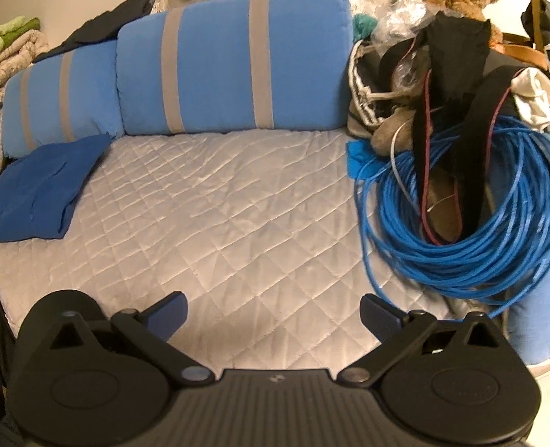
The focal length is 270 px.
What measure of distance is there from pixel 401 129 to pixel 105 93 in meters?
0.70

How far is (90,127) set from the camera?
0.58 m

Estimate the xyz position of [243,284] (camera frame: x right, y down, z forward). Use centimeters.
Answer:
(-3.9, 7.7, 33.5)

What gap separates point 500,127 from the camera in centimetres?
26.1

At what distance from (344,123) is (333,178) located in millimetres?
181

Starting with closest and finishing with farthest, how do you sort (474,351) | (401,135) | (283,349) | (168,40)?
1. (474,351)
2. (283,349)
3. (401,135)
4. (168,40)

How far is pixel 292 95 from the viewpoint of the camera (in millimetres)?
536

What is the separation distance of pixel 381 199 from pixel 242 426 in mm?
414

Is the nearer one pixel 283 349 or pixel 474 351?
pixel 474 351

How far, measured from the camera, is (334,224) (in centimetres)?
39.7

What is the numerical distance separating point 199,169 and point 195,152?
0.08 meters

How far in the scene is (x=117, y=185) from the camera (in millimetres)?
519

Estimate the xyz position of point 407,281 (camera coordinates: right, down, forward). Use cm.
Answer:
(17.1, 7.4, 31.9)

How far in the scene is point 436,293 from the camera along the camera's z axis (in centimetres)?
30.6

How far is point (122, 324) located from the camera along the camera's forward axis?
75 mm

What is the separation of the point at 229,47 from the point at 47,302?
22.38 inches

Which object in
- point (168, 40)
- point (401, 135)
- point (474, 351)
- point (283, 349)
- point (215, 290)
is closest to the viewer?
point (474, 351)

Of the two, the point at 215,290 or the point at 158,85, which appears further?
the point at 158,85

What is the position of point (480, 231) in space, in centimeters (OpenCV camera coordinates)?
(24.0, 0.8, 25.3)

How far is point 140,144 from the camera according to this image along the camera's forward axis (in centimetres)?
62.2

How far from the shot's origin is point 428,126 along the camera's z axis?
1.124ft

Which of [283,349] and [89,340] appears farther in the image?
[283,349]

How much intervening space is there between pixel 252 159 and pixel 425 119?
31.5cm
